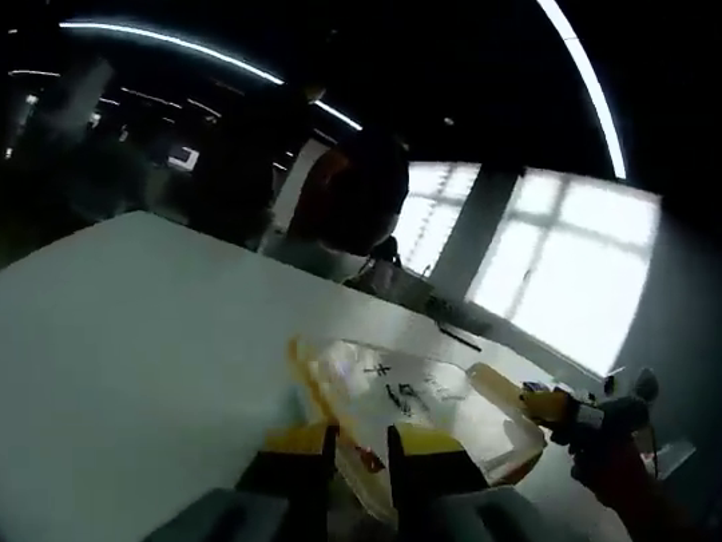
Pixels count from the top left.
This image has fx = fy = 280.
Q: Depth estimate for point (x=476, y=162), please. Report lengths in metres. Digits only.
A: 3.47
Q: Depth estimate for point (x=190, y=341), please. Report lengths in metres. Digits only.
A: 0.27
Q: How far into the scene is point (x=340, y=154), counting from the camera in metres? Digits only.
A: 1.10
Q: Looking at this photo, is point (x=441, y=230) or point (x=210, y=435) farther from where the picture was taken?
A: point (x=441, y=230)
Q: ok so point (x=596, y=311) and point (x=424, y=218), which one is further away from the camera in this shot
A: point (x=424, y=218)
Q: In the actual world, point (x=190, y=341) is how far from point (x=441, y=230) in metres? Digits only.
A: 3.63
